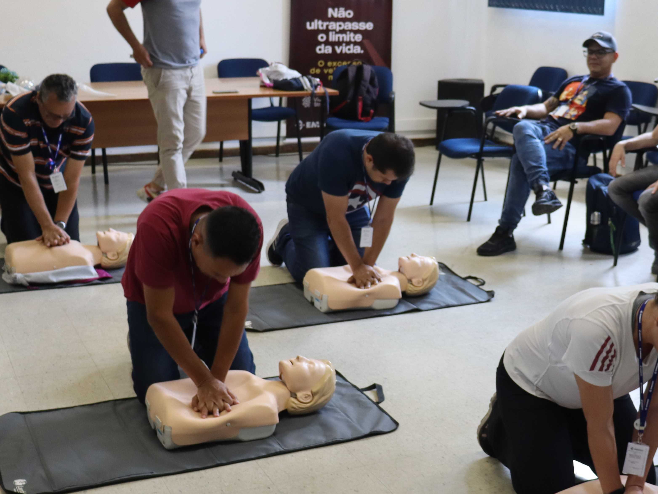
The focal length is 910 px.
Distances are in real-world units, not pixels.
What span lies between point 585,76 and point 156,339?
333 centimetres

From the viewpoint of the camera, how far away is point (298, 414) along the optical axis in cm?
305

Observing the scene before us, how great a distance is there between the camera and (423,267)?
167 inches

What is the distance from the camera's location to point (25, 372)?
342cm

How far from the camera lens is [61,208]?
14.9ft

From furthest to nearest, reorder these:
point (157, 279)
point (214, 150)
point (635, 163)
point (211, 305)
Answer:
point (214, 150) → point (635, 163) → point (211, 305) → point (157, 279)

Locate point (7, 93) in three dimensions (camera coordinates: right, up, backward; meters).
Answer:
(-1.96, 0.94, -5.82)

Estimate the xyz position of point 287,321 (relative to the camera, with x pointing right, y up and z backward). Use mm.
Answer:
(-175, -321, -3941)

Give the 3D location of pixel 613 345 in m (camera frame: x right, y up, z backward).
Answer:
(0.65, -0.22, -2.05)

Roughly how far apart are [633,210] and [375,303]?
4.92 feet

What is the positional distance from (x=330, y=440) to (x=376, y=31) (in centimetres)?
550

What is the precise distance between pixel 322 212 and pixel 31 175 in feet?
4.36

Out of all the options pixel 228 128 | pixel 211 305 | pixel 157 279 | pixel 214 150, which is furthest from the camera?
pixel 214 150

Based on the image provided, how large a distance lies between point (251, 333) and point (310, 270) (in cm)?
52

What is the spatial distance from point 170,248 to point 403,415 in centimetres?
103

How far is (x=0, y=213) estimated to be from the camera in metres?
5.31

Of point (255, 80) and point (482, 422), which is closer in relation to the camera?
point (482, 422)

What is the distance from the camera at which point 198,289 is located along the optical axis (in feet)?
9.39

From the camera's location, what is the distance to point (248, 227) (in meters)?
2.36

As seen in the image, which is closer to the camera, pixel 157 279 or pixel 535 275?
pixel 157 279

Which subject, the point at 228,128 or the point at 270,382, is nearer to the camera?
the point at 270,382

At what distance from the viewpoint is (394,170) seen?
11.3 ft

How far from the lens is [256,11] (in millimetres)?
7361
